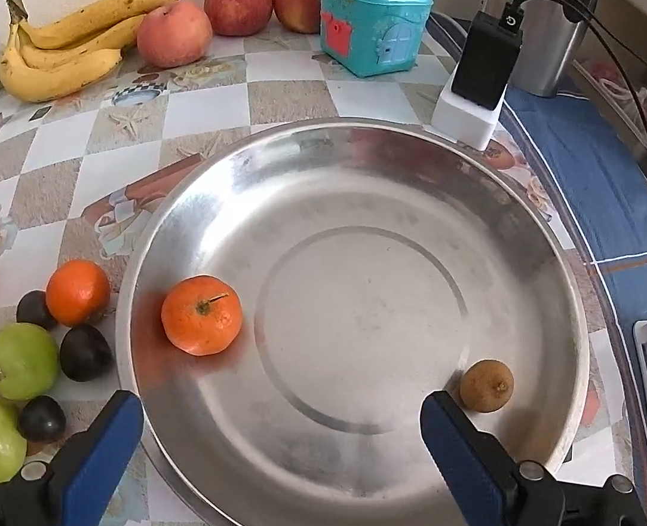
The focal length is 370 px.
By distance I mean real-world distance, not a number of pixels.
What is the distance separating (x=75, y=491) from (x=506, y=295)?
21.7 centimetres

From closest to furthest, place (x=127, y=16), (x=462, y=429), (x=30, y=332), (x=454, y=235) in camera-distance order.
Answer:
(x=462, y=429)
(x=30, y=332)
(x=454, y=235)
(x=127, y=16)

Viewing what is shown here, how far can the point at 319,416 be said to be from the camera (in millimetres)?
159

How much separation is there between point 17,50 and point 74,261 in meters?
0.339

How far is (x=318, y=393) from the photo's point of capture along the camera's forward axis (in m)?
0.165

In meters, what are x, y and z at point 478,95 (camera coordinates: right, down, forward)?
(0.119, -0.127, 0.239)

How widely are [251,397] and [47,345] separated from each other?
10.6 centimetres

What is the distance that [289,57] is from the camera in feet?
1.011

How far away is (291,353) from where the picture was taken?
17.4 cm

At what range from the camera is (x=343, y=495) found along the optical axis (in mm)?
140

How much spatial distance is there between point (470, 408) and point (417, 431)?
0.100 feet

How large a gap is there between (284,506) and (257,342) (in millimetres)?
80

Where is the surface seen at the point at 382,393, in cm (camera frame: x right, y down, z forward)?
(2.9, 6.2, 16.7)

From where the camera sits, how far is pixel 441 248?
0.211m

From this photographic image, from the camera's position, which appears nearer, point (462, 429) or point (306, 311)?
point (462, 429)

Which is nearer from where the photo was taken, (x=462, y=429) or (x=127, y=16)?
(x=462, y=429)

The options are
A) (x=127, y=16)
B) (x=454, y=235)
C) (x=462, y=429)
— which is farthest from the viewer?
(x=127, y=16)

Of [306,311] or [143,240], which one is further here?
[306,311]

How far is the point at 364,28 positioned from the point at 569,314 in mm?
250

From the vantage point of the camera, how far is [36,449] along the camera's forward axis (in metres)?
0.131

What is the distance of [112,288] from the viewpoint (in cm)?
18.2

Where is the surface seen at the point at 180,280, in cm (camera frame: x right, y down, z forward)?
(-7.2, 0.8, 17.5)

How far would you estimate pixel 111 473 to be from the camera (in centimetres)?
7.3
